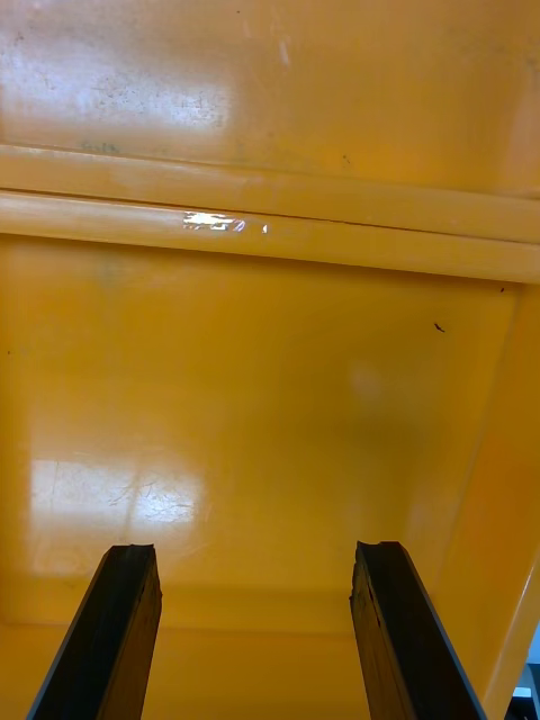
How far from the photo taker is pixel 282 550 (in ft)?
0.954

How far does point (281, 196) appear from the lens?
0.526ft

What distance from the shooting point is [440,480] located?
0.278 metres

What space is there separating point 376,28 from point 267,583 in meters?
0.325

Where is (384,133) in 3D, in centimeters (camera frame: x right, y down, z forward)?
(6.1, -10.5, 21.4)

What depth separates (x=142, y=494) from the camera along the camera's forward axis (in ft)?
0.897

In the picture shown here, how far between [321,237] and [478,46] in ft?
0.436

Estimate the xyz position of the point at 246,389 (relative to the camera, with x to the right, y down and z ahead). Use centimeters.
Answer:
(-0.7, 2.3, 25.3)

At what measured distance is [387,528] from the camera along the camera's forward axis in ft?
0.945

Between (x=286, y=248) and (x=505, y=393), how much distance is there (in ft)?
0.550

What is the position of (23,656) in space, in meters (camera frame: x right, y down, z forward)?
(-0.156, 0.204, 0.289)

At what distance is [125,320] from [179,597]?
197mm

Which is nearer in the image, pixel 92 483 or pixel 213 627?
pixel 92 483

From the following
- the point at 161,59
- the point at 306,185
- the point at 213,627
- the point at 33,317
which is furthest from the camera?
the point at 213,627

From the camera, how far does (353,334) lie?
24.5 centimetres

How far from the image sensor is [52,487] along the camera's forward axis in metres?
0.270

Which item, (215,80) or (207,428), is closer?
(215,80)

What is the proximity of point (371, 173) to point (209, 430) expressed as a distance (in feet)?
0.542

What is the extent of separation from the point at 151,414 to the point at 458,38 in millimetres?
245

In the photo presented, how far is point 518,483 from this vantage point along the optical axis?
234 millimetres

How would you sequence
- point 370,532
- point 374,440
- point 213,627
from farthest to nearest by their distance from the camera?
point 213,627 → point 370,532 → point 374,440

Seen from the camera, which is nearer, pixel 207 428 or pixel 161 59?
pixel 161 59

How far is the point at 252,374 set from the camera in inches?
9.86
